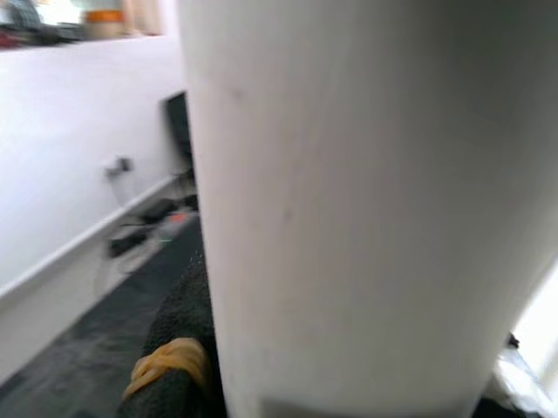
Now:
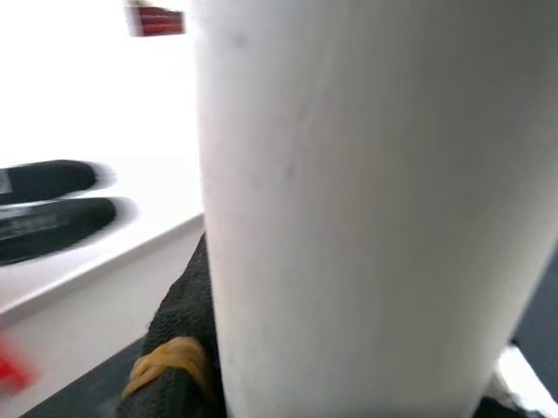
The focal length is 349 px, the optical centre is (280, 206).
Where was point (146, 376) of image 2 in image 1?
on the gripper
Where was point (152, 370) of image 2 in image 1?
on the gripper
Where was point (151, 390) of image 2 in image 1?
on the gripper
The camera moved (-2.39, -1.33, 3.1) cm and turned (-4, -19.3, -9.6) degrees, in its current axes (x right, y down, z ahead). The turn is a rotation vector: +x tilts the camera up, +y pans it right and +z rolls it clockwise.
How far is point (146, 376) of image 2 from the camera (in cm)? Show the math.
Same point in image 1: it moves with the camera, so can't triangulate
Depth by eye: about 6.3 cm
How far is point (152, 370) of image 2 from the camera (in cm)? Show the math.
Same point in image 1: it moves with the camera, so can't triangulate
Depth by eye: about 6.4 cm
